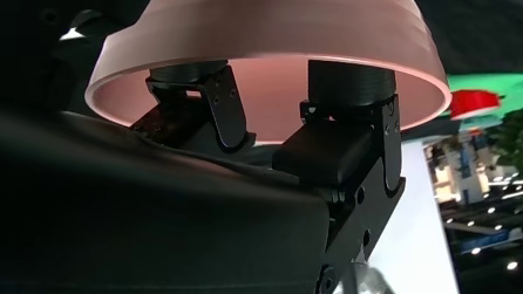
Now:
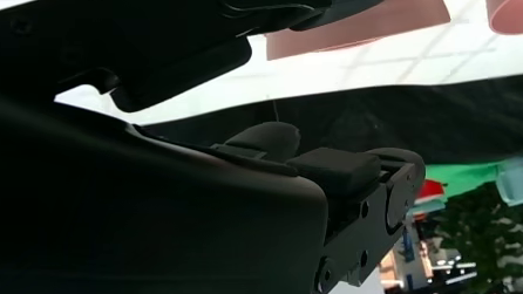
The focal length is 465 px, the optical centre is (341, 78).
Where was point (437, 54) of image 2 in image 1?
out of view
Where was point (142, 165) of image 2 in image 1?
on the gripper
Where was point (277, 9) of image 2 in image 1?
on the gripper
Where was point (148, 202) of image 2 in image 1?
on the gripper
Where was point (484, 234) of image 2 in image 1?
out of view
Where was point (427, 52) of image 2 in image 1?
out of view
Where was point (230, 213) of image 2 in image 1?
on the gripper
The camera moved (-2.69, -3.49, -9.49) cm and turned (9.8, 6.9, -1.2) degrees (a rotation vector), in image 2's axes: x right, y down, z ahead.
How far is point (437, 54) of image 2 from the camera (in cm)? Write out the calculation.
Same point in image 1: out of view, so can't triangulate
Depth ≈ 60.2 cm
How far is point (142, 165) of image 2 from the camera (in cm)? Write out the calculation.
Same point in image 1: it moves with the camera, so can't triangulate
Depth ≈ 6.5 cm
